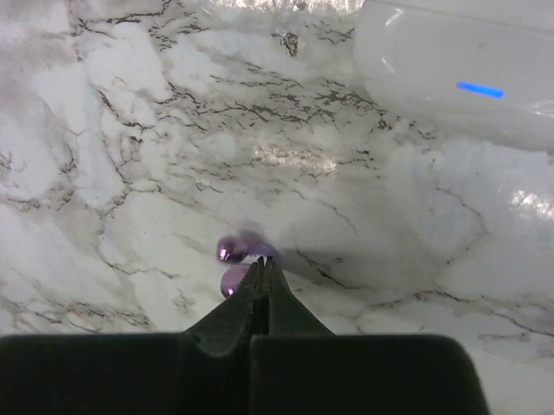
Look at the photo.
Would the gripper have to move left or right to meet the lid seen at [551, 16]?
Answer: Right.
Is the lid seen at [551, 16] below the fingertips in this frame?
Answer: No.
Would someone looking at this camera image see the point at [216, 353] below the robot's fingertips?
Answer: Yes.
